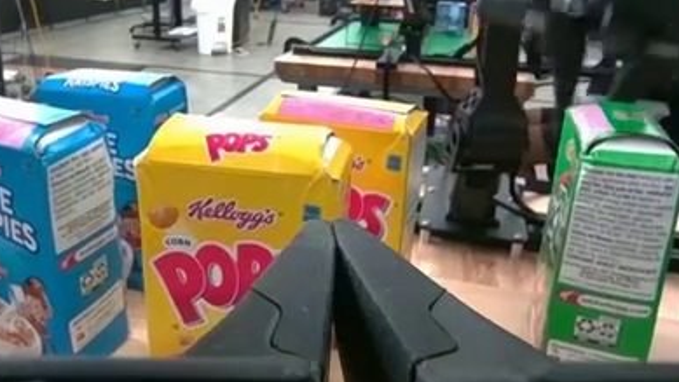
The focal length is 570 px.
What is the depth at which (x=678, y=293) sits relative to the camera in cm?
65.0

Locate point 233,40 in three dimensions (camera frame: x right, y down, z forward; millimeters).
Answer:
(-1048, -1472, 5390)

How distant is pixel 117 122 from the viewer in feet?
0.945

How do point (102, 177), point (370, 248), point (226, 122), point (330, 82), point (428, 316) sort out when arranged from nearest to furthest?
1. point (428, 316)
2. point (370, 248)
3. point (226, 122)
4. point (102, 177)
5. point (330, 82)

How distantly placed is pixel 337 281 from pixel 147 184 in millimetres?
135

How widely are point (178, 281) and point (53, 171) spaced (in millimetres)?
66

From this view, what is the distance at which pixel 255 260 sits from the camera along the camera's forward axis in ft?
0.691

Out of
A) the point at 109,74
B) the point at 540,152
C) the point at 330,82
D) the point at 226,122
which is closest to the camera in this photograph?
the point at 226,122

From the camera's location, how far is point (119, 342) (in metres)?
0.284

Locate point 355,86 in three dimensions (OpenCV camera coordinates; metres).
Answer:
(0.046, -0.335, 1.798)

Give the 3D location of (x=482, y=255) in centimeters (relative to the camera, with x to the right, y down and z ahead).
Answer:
(16.7, 7.5, 69.6)

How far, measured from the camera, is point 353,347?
0.087 metres

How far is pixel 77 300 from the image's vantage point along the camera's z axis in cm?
24.4

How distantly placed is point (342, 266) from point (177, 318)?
0.156m

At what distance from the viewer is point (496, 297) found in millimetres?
617

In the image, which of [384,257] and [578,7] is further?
[578,7]

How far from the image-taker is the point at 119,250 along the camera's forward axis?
0.264m

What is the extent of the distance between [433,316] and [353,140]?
183 mm

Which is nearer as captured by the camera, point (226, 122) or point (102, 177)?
point (226, 122)

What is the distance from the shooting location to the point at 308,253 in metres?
0.088

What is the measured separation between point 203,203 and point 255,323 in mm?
144

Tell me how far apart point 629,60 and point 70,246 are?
1.102 ft

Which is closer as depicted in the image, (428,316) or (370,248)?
(428,316)
